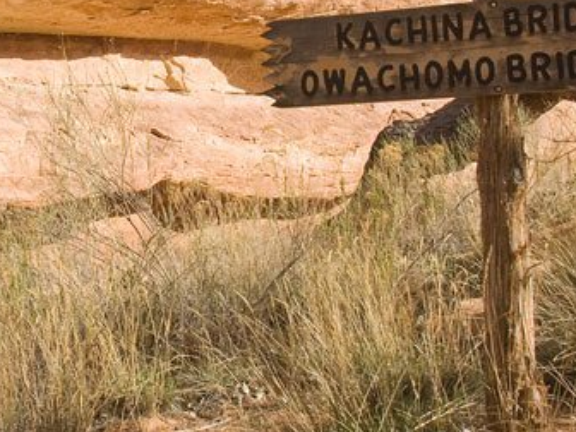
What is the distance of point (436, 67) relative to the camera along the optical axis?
3042 mm

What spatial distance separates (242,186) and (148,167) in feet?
4.77

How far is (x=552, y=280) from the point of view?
4350 millimetres

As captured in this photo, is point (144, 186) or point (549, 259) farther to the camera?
point (144, 186)

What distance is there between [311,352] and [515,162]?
3.05ft

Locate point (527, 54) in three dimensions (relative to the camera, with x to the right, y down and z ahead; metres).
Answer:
(0.65, -0.45, 2.99)

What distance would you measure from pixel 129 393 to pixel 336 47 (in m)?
1.47

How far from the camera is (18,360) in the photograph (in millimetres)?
3494

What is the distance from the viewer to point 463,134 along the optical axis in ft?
24.3

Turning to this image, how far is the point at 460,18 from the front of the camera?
3018mm

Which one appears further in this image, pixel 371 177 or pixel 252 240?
pixel 371 177

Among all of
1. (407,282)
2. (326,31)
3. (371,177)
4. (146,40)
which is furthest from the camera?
(146,40)

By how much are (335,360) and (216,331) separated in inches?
39.8

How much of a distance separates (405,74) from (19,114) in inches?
234

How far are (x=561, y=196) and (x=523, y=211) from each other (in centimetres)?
271

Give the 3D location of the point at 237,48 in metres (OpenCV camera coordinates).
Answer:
(-0.52, -1.74, 10.76)

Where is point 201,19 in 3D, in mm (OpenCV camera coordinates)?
(-834, -1909, 10006)

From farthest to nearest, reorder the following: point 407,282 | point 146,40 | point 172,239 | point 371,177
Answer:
1. point 146,40
2. point 371,177
3. point 172,239
4. point 407,282

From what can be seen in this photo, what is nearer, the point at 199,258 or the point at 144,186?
the point at 199,258

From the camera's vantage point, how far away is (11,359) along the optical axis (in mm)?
3457

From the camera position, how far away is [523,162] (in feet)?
10.3

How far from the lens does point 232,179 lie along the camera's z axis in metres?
8.43

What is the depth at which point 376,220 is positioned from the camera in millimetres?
5688
